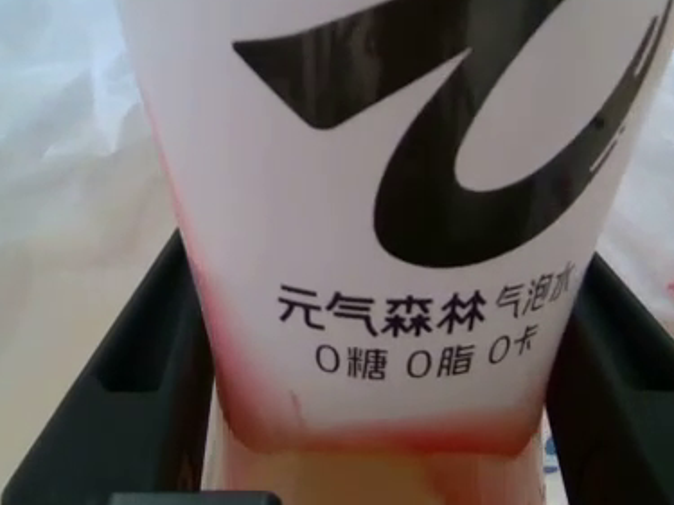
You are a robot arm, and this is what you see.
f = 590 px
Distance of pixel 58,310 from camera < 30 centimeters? Yes.
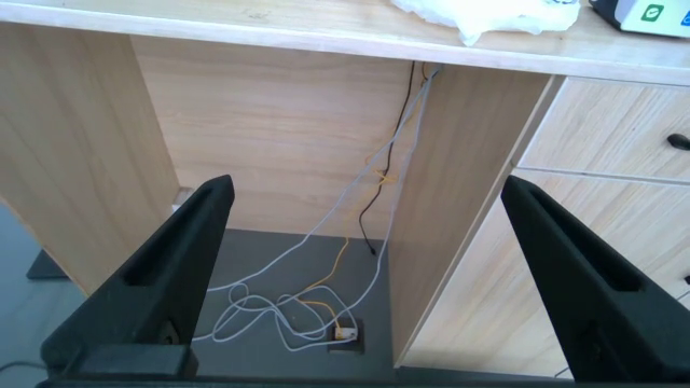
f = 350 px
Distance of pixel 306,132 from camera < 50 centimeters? No.
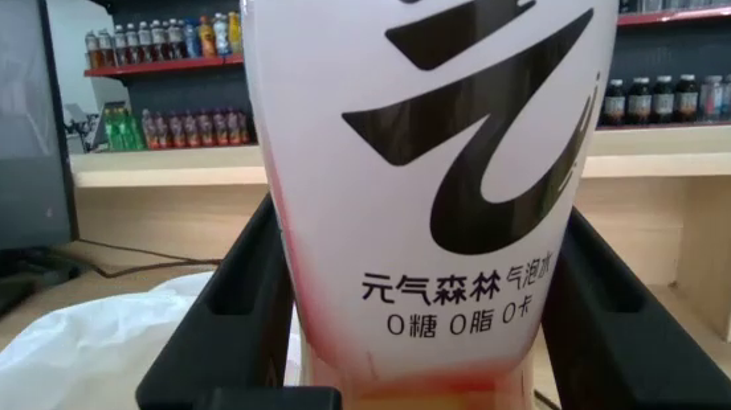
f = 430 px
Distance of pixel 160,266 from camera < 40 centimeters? No.
